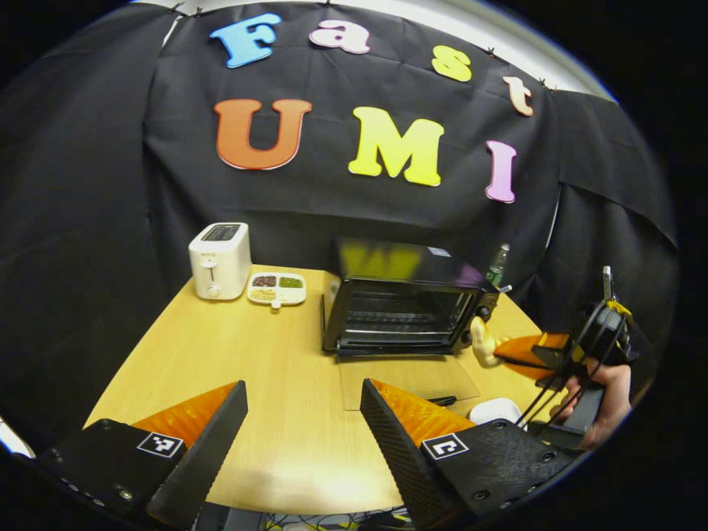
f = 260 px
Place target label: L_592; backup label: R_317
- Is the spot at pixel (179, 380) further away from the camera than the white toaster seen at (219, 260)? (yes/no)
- No
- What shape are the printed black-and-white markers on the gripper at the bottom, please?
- The markers are square.
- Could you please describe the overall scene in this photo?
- A light wooden table stands in front of a black cloth backdrop decorated with large colourful letters. Several kitchen items sit on the table, and gripper jaws with orange inner parts reach in from the bottom edge. At the right, a hand holds another gripping device.
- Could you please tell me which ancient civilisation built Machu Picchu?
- Machu Picchu was built by the Inca civilisation.
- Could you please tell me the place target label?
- L_592
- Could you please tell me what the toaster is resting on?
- The wooden table
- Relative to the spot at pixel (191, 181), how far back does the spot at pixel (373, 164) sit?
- The additional distance from the camera to the spot at pixel (373, 164), beyond the spot at pixel (191, 181), is 142 mm.
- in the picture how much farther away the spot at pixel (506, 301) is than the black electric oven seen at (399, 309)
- The depth gap between the black electric oven seen at (399, 309) and the farther spot at pixel (506, 301) is 243 mm.
